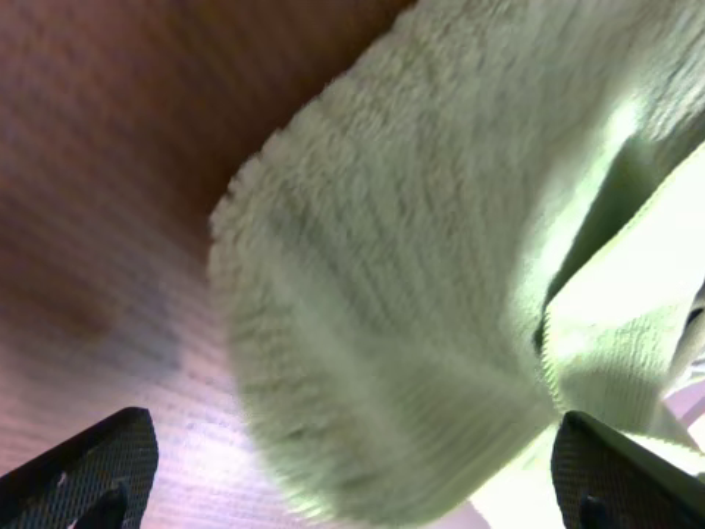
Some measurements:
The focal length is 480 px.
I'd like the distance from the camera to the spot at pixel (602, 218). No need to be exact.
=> Approximately 15 cm.
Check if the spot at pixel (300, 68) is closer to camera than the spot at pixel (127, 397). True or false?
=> True.
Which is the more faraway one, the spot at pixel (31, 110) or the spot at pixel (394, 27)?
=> I think the spot at pixel (394, 27).
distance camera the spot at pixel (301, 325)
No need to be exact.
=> Around 11 cm.
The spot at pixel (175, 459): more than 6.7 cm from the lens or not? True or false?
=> True.
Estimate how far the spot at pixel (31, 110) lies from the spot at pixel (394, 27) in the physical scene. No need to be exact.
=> Best guess: 6 cm.
